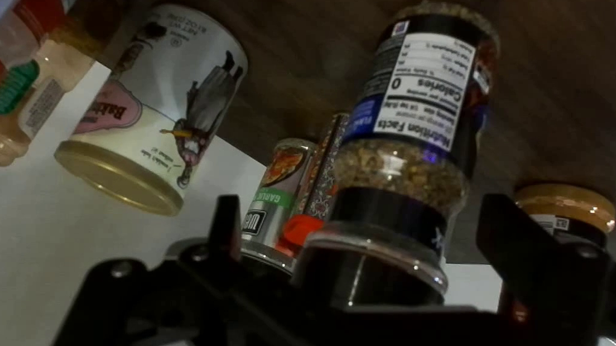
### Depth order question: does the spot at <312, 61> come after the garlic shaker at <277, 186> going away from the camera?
No.

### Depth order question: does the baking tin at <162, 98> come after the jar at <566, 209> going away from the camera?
No.

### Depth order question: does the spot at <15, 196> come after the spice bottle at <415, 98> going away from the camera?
Yes.

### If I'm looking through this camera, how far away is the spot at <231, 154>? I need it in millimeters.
Approximately 503 mm.

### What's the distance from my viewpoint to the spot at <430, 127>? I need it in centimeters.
Approximately 16.0 cm.

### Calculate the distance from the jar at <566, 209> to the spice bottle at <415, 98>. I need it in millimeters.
Approximately 154 mm.

